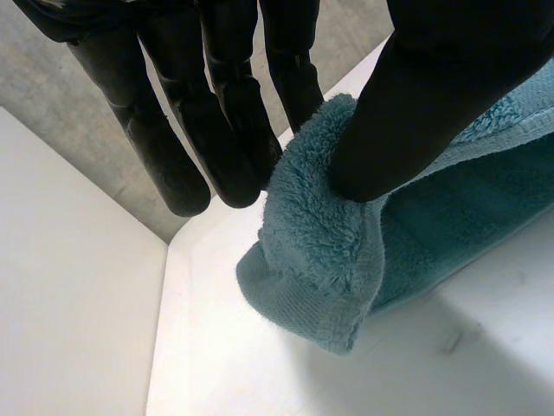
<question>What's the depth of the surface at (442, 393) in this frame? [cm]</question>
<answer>approx. 15.8 centimetres</answer>
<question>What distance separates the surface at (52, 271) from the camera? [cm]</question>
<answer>approx. 38.4 centimetres</answer>
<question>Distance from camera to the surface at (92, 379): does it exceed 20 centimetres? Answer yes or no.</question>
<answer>yes</answer>
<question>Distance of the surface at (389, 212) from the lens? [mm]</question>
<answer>approx. 262 millimetres</answer>
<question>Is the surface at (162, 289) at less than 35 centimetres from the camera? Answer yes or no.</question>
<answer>no</answer>
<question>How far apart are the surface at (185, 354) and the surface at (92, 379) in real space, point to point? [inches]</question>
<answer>approx. 3.4 inches</answer>
